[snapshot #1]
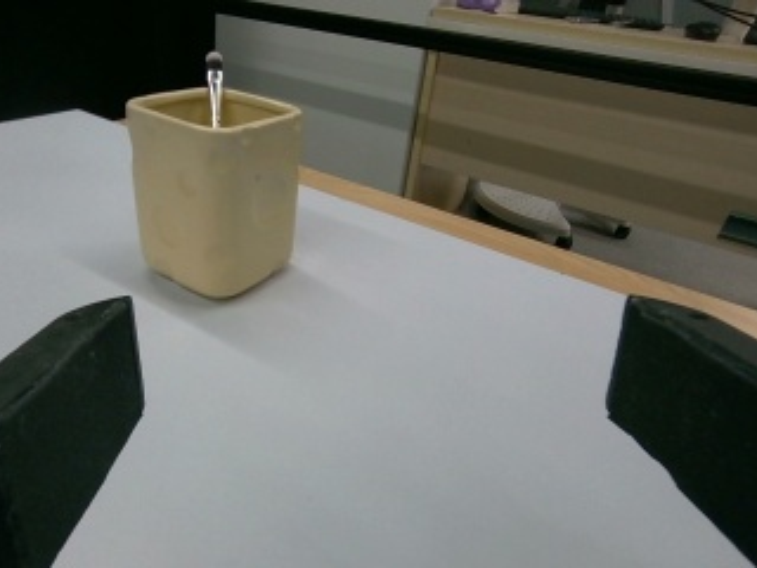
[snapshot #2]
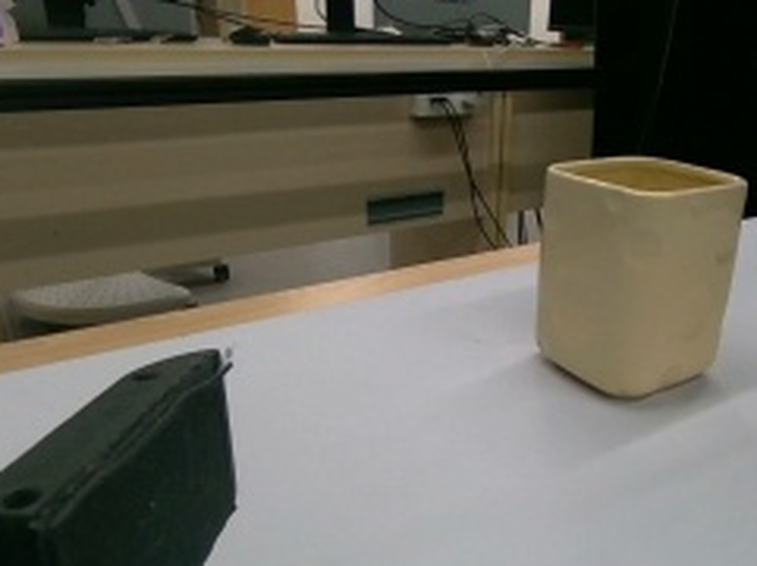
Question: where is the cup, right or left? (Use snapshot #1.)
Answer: left

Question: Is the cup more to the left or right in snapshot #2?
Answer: right

